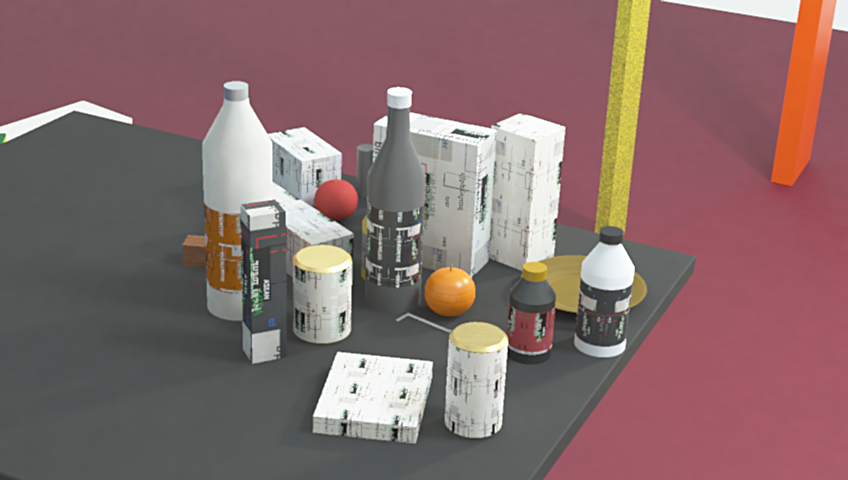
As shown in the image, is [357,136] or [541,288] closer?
[541,288]

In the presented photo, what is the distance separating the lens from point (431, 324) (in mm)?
1843

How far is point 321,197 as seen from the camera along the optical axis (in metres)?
2.097

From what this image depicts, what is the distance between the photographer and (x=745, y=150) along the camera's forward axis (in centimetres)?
480.2

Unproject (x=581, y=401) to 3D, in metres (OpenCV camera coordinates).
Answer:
(0.191, 0.196, 1.690)

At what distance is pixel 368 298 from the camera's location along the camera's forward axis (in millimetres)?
1881

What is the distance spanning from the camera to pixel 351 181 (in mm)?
2265

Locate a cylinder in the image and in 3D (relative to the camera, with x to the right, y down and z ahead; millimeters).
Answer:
(363,168), at (-95, -112, 2184)

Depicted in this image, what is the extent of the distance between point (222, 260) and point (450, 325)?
1.021ft

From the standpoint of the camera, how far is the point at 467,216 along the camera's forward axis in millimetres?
1931

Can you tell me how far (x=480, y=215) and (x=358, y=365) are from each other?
350 mm

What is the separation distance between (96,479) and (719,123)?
12.657ft

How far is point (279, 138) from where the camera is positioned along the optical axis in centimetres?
220.2

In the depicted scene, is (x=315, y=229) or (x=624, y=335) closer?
(x=624, y=335)

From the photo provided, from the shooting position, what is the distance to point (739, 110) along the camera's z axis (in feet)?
16.939

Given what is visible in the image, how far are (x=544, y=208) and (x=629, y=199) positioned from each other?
245.5cm

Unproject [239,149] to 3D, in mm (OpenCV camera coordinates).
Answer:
(-230, -113, 1737)
